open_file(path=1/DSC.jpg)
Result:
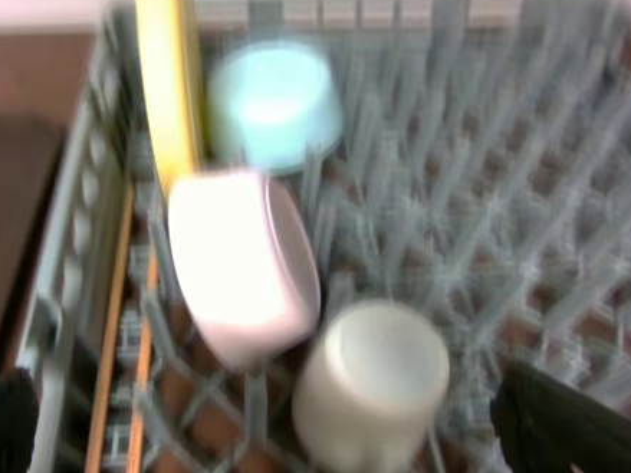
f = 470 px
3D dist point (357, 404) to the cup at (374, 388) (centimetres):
1.0
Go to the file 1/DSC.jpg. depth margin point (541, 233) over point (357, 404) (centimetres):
17.3
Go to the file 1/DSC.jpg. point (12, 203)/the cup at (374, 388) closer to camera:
cup at (374, 388)
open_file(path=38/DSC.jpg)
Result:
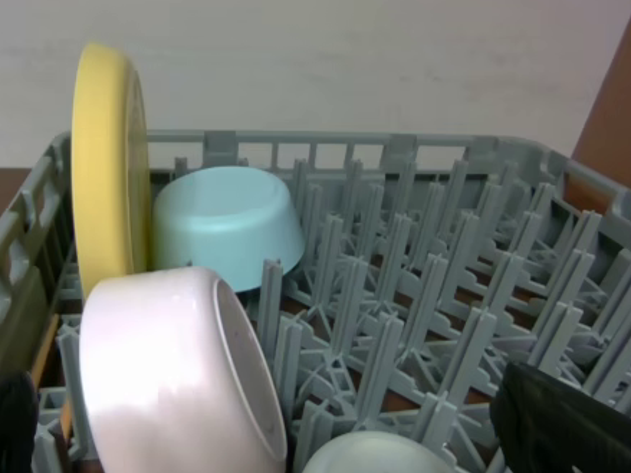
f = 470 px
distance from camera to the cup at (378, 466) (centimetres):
15.3
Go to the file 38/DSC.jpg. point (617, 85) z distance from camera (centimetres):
65.7
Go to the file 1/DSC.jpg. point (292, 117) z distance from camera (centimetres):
33.5
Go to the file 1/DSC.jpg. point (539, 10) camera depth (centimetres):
50.0
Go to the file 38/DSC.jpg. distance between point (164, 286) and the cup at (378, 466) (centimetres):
10.1
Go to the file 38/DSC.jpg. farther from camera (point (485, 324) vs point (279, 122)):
point (279, 122)
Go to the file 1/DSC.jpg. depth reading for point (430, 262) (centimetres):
37.3
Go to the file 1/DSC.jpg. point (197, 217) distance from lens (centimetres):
22.6
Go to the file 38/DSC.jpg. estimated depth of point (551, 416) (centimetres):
8.1
